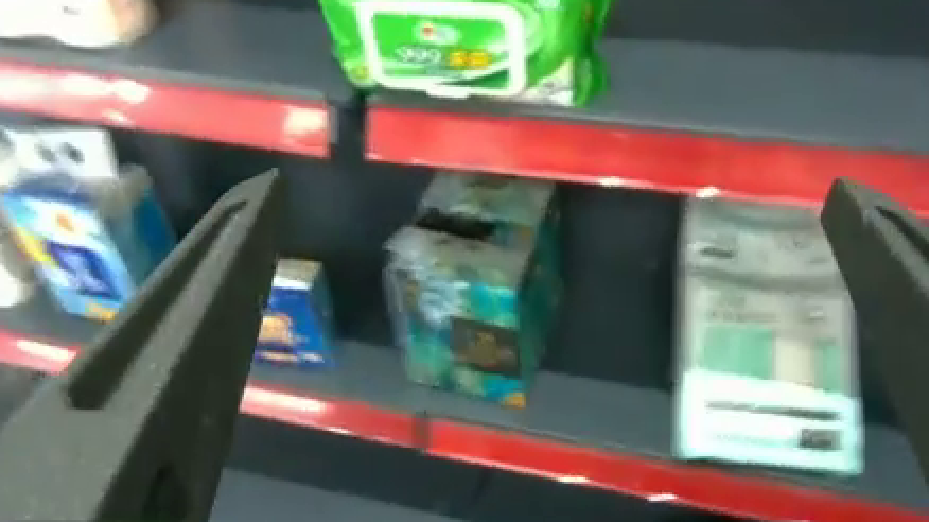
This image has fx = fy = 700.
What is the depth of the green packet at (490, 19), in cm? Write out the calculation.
True size: about 18.7 cm
Edges: (326, 15), (603, 22)
Size in the image = sqrt((603 - 326)^2 + (22 - 15)^2) = 277 px
Depth = focal length * true size / size in the image = 700 * 18.7 / 277 = 47.3 cm
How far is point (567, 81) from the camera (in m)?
0.475
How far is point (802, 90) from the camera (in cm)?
50.4
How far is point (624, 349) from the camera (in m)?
0.818
